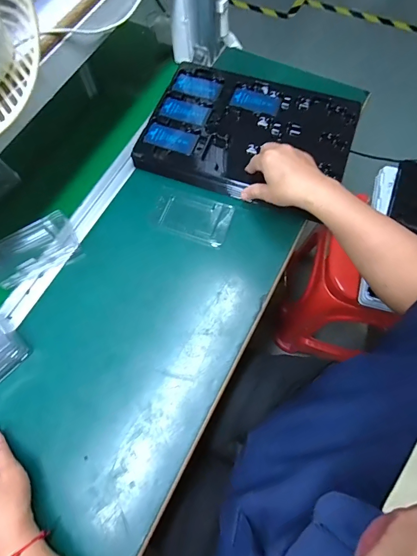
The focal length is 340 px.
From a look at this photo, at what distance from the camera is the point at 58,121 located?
88.2 centimetres

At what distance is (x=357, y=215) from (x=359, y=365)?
19.7cm

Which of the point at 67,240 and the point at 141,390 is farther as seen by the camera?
the point at 67,240

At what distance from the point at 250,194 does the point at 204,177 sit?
99 mm

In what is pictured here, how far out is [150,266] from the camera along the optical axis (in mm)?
509

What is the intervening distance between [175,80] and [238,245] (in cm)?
32.8

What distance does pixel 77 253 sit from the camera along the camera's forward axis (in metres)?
0.514

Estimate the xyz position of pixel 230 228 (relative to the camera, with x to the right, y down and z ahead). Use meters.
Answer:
(0.035, -0.078, 0.532)

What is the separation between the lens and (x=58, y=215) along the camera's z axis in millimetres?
516

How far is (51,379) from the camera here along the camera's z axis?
461 millimetres

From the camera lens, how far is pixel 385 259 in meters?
0.404

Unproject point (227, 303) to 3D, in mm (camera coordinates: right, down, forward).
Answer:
(27, 37, 489)

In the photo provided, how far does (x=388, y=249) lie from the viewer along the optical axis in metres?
0.398

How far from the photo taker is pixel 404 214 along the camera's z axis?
0.698 m

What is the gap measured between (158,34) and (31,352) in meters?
0.642

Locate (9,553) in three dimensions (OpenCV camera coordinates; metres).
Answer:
(-0.205, 0.284, 0.347)

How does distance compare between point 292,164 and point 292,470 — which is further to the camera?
point 292,164

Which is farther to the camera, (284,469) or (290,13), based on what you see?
(290,13)

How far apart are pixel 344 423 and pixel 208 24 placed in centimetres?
65.8

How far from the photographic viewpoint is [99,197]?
554 millimetres

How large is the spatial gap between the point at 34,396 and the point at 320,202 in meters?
0.455

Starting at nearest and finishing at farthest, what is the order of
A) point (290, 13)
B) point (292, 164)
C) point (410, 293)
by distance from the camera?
1. point (410, 293)
2. point (292, 164)
3. point (290, 13)

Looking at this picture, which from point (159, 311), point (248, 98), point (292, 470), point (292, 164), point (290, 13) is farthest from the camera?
point (290, 13)
